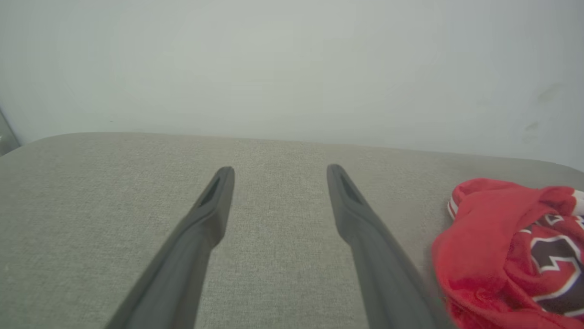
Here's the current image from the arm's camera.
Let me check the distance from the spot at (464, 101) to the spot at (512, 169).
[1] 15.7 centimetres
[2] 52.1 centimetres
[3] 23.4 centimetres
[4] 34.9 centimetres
[3]
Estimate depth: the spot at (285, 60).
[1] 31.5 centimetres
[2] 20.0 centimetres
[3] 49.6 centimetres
[3]
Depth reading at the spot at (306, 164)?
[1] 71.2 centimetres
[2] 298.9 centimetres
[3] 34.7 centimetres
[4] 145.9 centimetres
[3]
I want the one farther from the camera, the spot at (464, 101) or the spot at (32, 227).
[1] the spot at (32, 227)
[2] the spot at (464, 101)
[2]
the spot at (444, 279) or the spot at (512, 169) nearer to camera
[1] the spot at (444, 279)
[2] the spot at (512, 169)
[1]
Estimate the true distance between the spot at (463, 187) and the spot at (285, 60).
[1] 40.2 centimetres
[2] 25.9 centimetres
[1]
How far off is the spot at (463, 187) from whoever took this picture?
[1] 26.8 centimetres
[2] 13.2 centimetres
[1]
